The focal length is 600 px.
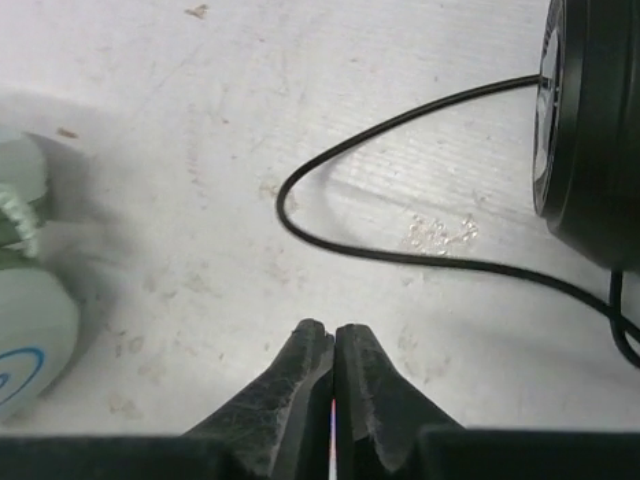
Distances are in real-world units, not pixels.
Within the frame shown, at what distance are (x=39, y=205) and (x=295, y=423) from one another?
23.7 centimetres

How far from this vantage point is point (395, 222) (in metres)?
0.25

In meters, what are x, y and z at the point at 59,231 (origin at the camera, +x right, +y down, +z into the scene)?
(-0.133, -0.004, 0.310)

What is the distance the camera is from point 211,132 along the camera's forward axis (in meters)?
0.28

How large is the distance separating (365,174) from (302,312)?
6.6cm

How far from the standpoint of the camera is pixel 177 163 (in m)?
0.28

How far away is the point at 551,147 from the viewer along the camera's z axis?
161mm

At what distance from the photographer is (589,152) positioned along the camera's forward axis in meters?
0.14

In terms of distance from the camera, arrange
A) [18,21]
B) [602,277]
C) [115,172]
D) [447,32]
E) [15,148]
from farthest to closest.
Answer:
[18,21] > [115,172] > [15,148] > [447,32] > [602,277]

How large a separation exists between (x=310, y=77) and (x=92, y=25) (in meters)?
0.12

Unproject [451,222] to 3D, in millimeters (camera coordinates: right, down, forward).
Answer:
(54, -7, 240)

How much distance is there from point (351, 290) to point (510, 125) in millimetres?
93

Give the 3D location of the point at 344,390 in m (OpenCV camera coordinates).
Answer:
(0.004, 0.026, 0.103)

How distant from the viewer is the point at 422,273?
0.800ft

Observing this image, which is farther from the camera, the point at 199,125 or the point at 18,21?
the point at 18,21

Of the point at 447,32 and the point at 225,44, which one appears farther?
the point at 225,44

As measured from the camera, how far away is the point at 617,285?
0.22 metres

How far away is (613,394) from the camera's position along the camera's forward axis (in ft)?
0.71

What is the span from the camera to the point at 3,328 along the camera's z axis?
0.789 ft

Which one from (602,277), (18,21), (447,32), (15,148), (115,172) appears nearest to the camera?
(602,277)

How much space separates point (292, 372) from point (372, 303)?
0.15m

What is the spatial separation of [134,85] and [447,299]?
18.0 centimetres

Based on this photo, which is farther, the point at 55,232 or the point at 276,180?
the point at 55,232
